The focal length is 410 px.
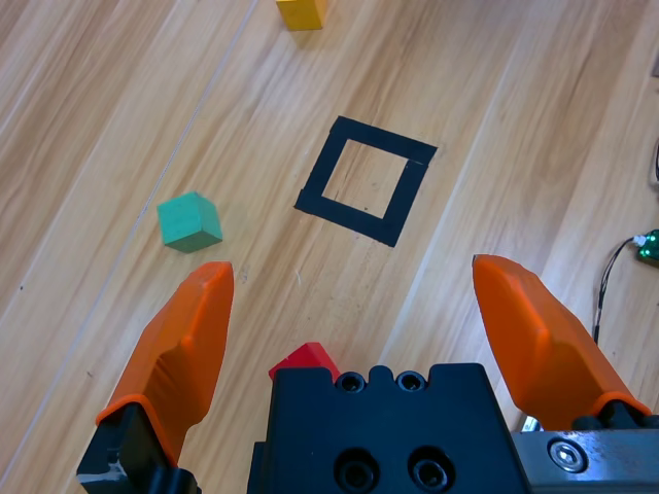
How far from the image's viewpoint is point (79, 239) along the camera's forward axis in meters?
0.438

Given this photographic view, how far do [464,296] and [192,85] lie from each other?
0.364 meters

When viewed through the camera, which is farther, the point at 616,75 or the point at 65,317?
the point at 65,317

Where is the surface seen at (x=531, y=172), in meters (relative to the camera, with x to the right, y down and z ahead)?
(0.175, -0.067, 0.346)

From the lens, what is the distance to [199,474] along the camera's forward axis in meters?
0.353

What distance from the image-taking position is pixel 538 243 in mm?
332

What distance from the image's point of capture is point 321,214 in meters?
0.381

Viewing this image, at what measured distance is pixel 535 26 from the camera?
1.232ft

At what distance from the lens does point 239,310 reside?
378 millimetres

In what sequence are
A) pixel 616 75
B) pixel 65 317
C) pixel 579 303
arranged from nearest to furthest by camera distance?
pixel 579 303 → pixel 616 75 → pixel 65 317

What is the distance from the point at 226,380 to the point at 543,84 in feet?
1.284

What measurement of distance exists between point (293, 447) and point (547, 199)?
0.339 m

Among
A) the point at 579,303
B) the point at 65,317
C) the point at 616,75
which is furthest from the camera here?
the point at 65,317

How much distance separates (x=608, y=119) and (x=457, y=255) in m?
0.173

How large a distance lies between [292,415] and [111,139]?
0.481 m

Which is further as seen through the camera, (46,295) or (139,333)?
(46,295)

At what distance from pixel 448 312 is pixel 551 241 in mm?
102

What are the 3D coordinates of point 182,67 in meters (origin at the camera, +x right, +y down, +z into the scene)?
(-0.166, -0.209, 0.458)

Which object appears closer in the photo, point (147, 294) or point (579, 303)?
point (579, 303)

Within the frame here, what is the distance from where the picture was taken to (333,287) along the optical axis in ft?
1.191

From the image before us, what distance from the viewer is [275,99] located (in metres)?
0.421

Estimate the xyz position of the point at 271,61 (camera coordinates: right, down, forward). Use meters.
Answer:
(-0.061, -0.203, 0.432)

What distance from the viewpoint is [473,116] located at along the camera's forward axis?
369 mm
